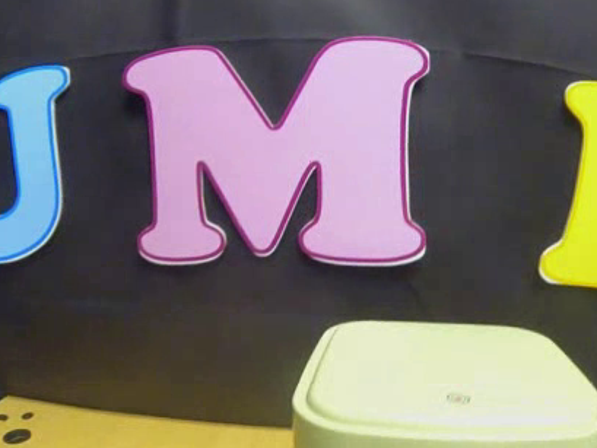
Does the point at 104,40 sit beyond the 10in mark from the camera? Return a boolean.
True
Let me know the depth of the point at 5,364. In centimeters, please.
68.9cm.
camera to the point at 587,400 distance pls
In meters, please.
0.231m.
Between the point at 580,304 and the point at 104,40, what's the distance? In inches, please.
27.9in.
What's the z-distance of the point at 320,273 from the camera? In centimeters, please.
56.4cm.
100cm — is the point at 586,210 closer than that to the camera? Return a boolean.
True
